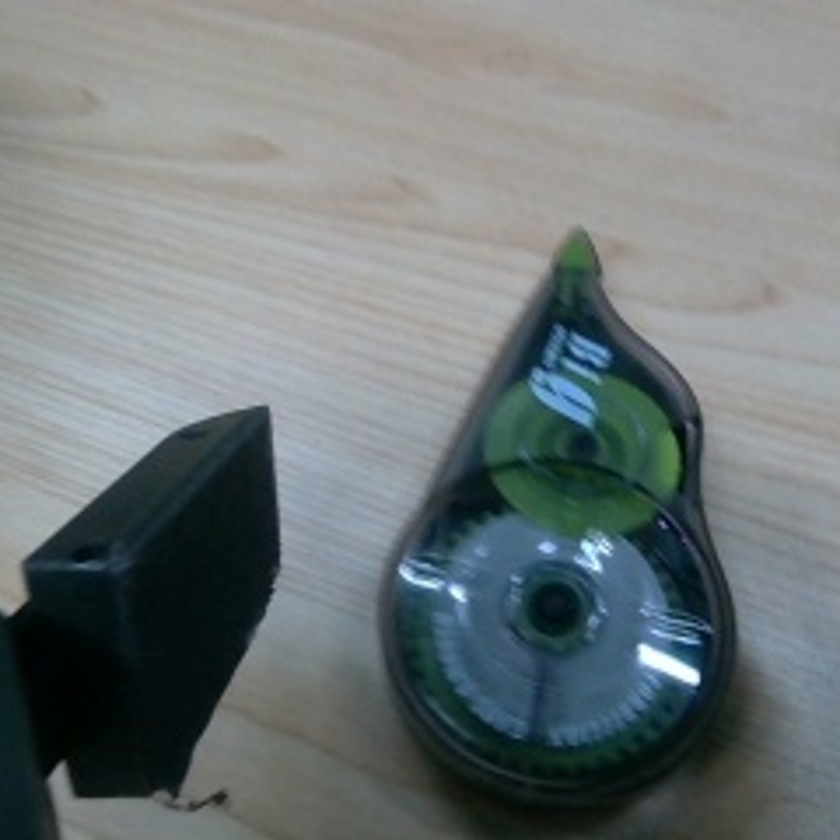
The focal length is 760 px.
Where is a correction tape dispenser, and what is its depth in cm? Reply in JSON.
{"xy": [558, 621], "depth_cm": 10.2}
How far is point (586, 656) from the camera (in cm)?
10.0
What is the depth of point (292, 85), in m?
0.192
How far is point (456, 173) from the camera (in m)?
0.175
